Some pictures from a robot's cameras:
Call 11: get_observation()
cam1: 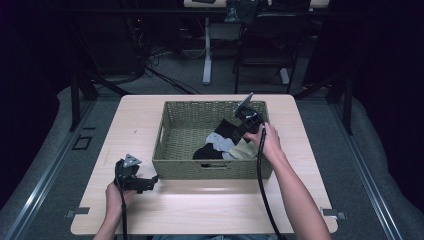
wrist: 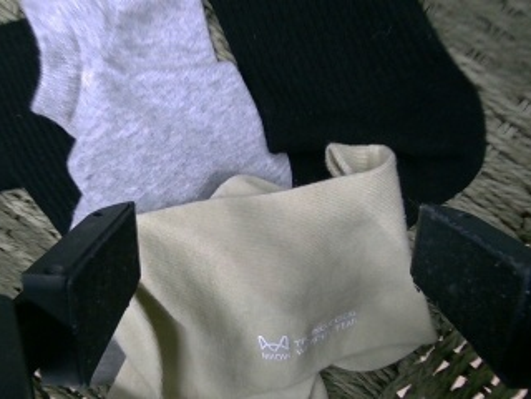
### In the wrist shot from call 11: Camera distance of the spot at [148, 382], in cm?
13.5 cm

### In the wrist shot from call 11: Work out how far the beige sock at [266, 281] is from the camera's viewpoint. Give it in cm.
13.4 cm

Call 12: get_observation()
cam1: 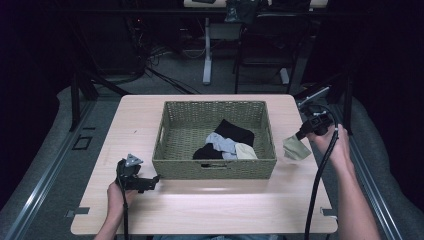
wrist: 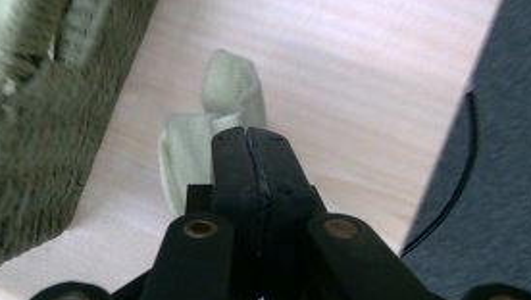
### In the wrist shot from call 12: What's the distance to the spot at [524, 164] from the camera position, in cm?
91.4 cm

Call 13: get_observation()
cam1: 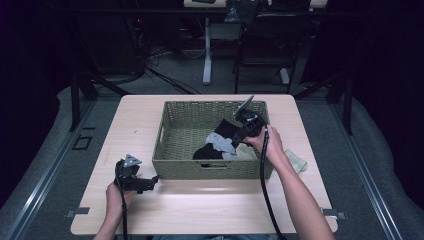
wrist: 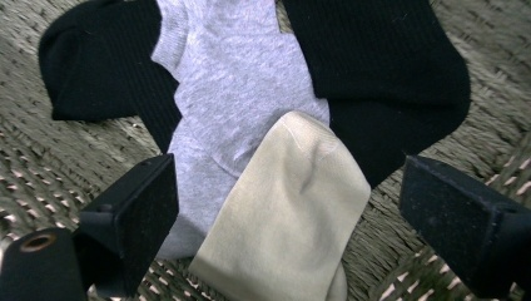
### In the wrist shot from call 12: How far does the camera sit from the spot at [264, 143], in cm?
12.3 cm

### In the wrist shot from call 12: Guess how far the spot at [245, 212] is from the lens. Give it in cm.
8.4 cm

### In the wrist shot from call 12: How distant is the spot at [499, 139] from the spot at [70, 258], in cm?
89.2 cm

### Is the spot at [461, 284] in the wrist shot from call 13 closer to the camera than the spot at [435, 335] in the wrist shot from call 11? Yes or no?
yes

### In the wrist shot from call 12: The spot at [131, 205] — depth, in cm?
24.0 cm

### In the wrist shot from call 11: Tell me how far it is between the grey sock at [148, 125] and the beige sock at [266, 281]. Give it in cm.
7.4 cm

